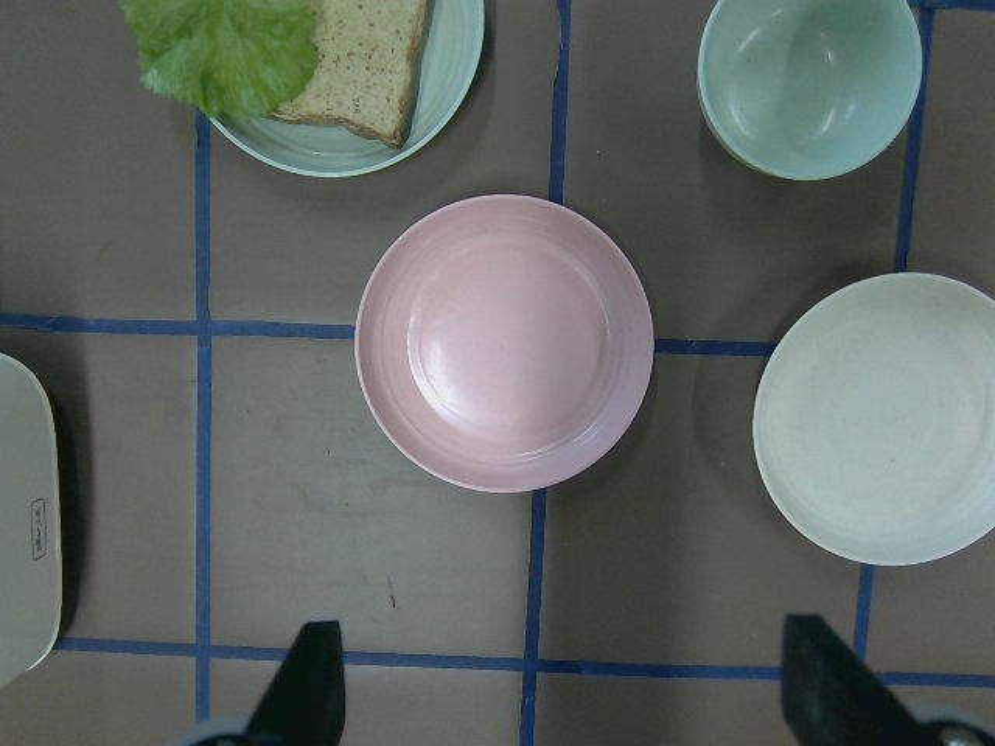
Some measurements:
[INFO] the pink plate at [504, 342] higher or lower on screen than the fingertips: higher
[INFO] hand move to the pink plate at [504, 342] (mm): left 11, up 44 and forward 348
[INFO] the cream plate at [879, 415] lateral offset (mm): right 252
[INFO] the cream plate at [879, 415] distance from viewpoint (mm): 504
